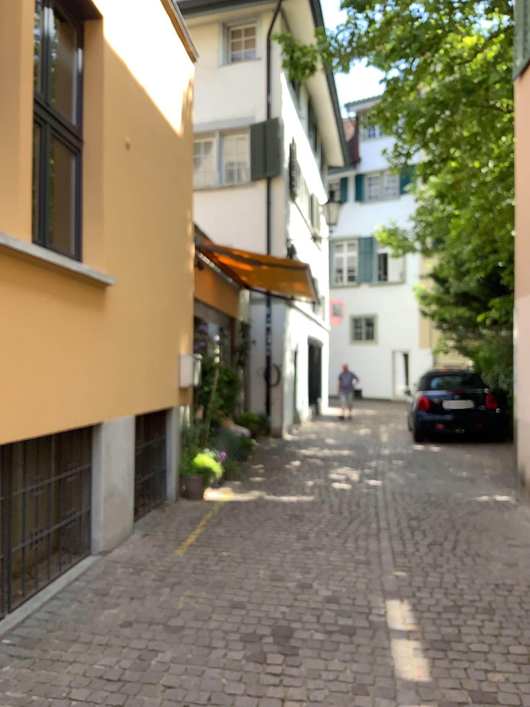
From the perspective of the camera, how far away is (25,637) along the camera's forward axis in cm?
308

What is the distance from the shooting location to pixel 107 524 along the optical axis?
4.55 meters

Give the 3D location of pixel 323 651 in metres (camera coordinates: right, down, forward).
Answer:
(0.29, 1.52, 3.00)

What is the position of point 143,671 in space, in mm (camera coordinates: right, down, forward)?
(-571, 1489, 2771)

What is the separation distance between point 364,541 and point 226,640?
204cm

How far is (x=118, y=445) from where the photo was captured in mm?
4715

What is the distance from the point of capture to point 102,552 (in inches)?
175

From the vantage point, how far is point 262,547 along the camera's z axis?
4.66m

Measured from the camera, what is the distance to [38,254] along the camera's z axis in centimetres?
344

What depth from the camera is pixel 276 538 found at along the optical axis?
489 centimetres

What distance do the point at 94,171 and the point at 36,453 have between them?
2187 millimetres

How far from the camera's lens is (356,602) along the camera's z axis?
3609 millimetres

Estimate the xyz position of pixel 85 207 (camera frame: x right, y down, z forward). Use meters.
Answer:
(-1.36, -1.09, 4.47)

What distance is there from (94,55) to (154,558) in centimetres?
379

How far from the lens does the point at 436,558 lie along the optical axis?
4430 mm

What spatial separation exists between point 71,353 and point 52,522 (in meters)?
1.12
